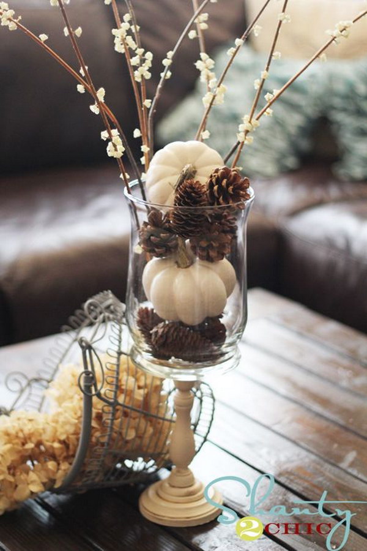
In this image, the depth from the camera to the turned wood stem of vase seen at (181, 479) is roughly 1.44 metres.
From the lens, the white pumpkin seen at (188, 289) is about 1.32 metres away.
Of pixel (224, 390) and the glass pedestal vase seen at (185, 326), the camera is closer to the glass pedestal vase seen at (185, 326).
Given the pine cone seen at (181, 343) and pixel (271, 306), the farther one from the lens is pixel (271, 306).
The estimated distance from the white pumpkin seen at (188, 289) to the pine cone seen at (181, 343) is 0.06 metres.
